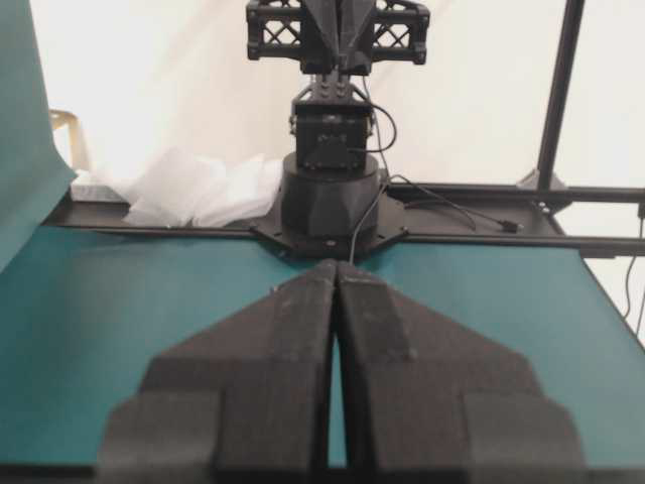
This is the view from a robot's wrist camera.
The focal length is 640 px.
- How much further away from here is the point at <412, 158> than the point at <543, 362>? (in cm)
= 65.8
- How much further away from here is the point at <578, 159> than the point at <567, 51>? (in cm)
= 24.4
- How much further away from here is the point at <396, 218> than the point at <491, 306>? (in cm)
= 14.4
- Camera-to-point at <272, 87> range? (in cm)
= 119.5
- Tell me the distance between the point at <578, 159> and the point at <543, 362>. (in cm)
= 73.6
